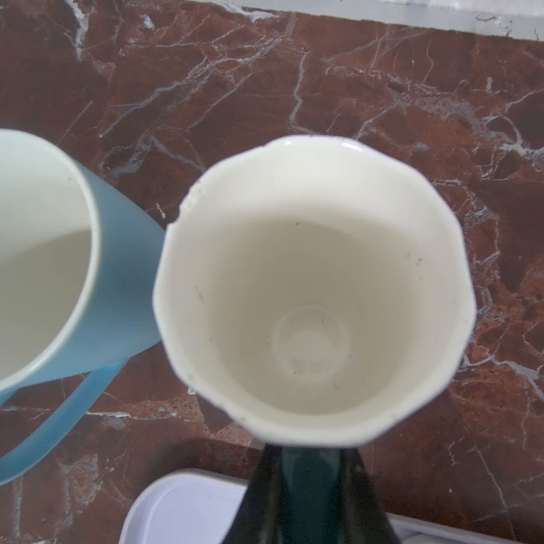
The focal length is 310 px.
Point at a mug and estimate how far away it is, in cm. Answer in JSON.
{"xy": [22, 254], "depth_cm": 14.2}
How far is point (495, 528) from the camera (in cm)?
17.3
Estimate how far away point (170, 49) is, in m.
0.229
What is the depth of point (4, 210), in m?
0.126
